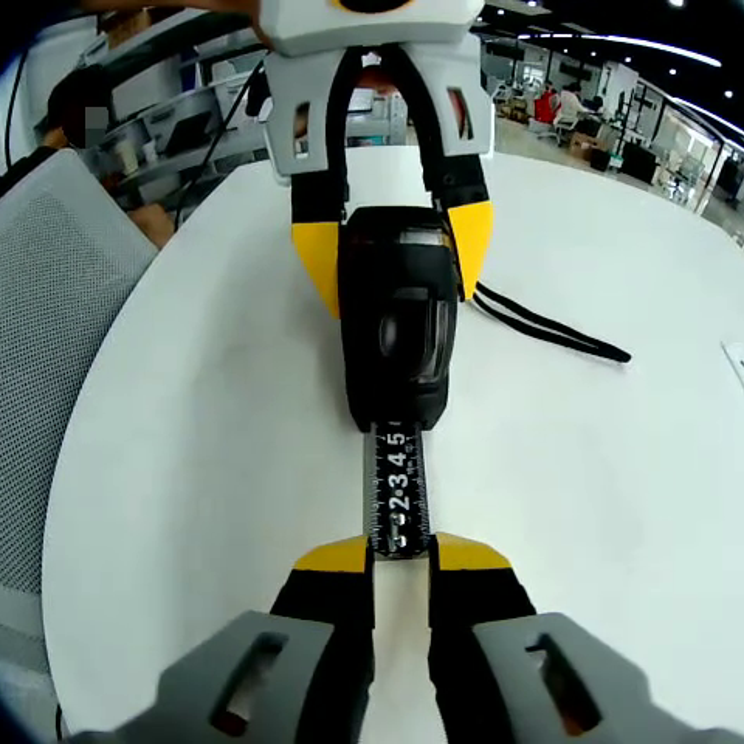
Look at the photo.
width of the tape measure: 23 mm.
viewer distance to the tape measure: 119 mm.
